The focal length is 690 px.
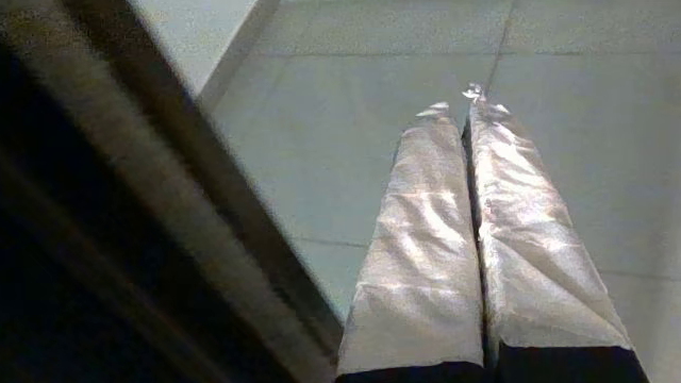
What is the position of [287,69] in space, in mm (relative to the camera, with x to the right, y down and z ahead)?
(-152, -341, 1963)

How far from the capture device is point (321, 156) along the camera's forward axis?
1718 millimetres

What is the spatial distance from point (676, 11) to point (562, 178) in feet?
1.742

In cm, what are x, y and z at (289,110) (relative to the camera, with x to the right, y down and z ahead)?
(-13.8, -21.6, 186.4)

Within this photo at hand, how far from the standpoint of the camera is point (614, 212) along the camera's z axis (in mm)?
1317

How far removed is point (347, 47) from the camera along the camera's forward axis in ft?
6.305

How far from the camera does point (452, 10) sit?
6.086ft

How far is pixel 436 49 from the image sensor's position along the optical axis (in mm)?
1788

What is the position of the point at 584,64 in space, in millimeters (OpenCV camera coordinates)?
(559, -293, 1563)

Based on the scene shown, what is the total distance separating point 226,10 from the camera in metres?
2.136

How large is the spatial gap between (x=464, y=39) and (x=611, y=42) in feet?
1.216

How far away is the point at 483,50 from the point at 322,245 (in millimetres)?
634

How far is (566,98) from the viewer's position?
1525 mm

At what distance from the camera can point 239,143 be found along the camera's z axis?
1858 millimetres

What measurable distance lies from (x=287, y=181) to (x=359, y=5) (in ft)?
2.056

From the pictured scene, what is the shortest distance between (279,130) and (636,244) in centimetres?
95.0

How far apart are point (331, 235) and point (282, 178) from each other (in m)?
0.244

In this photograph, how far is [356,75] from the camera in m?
1.842
